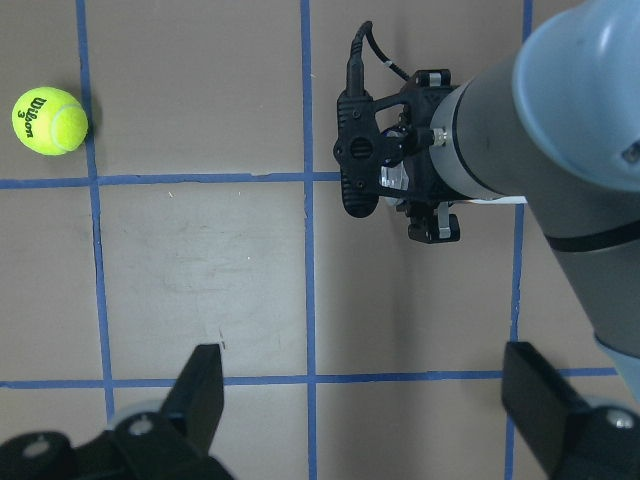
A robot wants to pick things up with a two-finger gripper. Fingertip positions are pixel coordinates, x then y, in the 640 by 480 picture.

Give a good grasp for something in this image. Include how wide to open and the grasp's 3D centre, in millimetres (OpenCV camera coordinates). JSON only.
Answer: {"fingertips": [[50, 164], [60, 79]], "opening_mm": 88, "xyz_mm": [-283, -120, 483]}

